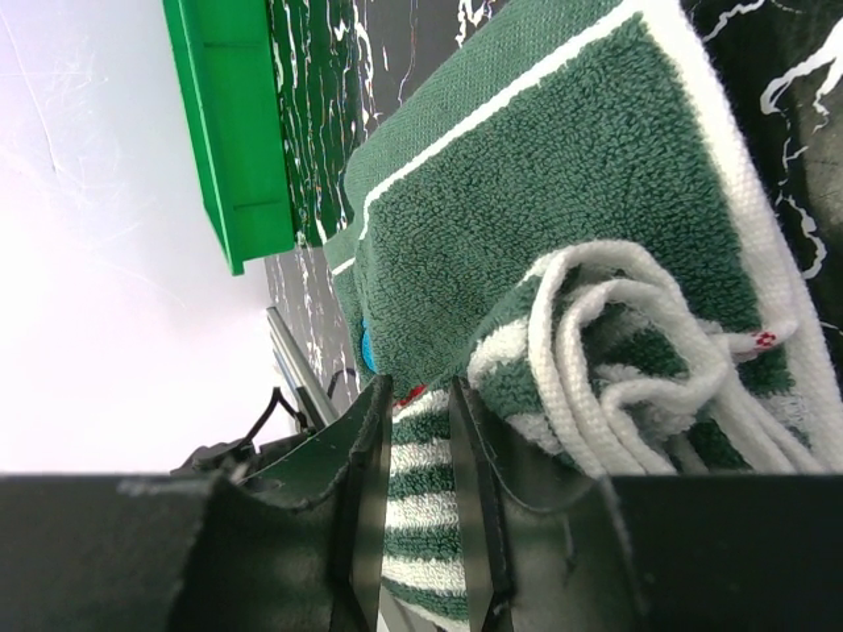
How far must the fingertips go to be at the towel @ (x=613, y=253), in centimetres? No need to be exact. Approx. 7cm.
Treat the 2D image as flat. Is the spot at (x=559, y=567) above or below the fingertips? Below.
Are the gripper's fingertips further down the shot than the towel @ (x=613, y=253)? Yes.
